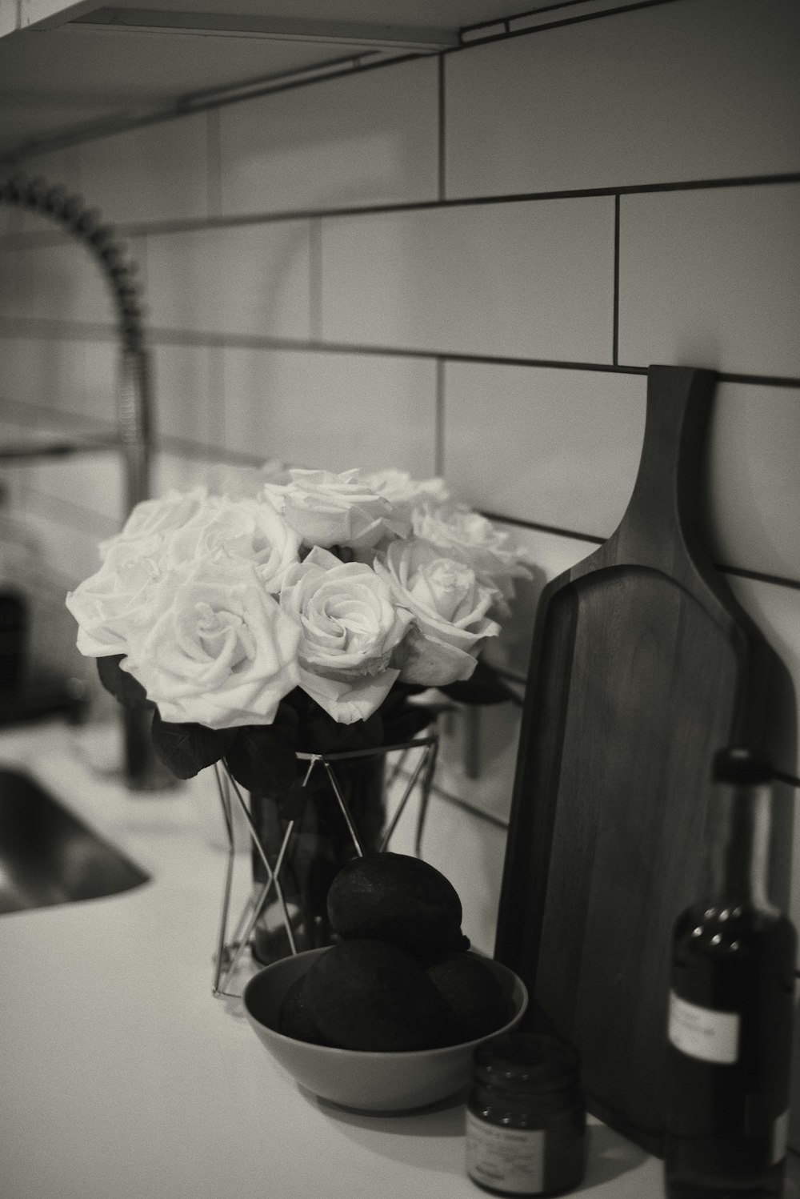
- The glass vase at (310, 845): how wide? Reply in plain English.
- Measured across, the glass vase at (310, 845) comes to 0.101 m.
- how big is the rose bouquet at (294, 618) lengthwise
Reply in plain English.
- Taking its longest dimension, the rose bouquet at (294, 618) measures about 0.265 m.
- Compare the real-world size of the glass vase at (310, 845) and the jar lid at (528, 1062). Which is larger? Reply in plain English.
- Physically, out of the jar lid at (528, 1062) and the glass vase at (310, 845), the larger is the glass vase.
- Compare the depth of the jar lid at (528, 1062) and the glass vase at (310, 845). Which is farther? Reply in plain English.
- Between the glass vase at (310, 845) and the jar lid at (528, 1062), the one that lies farther from the camera is the glass vase.
- Tell me how long the wire frame vase stand at (272, 881) is, end to end. Reply in plain English.
- In real life, the wire frame vase stand at (272, 881) is about 0.217 m long.
- How far is the white ceramic bowl at (359, 1064) from me, looking through this camera? Reply in plain English.
- Seen from the camera, the white ceramic bowl at (359, 1064) lies at a depth of 1.108 m.
- Depth reading at the wire frame vase stand at (272, 881)? Reply in plain English.
- The picture puts the wire frame vase stand at (272, 881) at a depth of 1.275 m.
